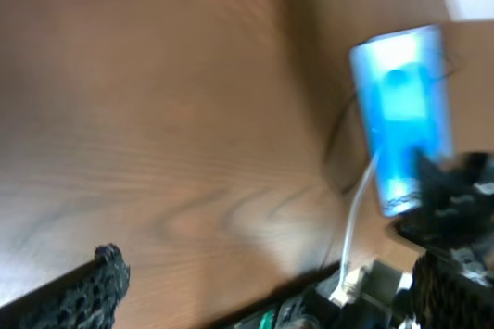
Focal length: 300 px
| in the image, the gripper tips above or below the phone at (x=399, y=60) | Below |
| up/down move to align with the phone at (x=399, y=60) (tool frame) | Up by 4.0cm |
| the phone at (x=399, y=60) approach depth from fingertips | 21.2cm |
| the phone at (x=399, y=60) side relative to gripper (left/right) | Right |
